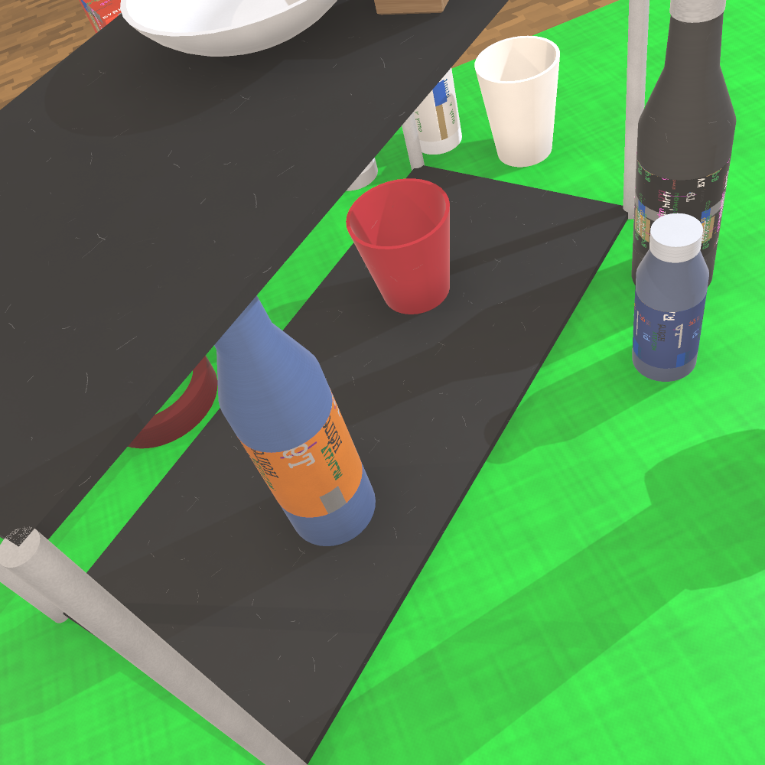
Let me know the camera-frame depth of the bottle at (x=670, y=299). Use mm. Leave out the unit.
499
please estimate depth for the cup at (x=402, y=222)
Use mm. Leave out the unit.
645
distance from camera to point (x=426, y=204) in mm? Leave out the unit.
626
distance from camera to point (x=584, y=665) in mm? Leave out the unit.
456
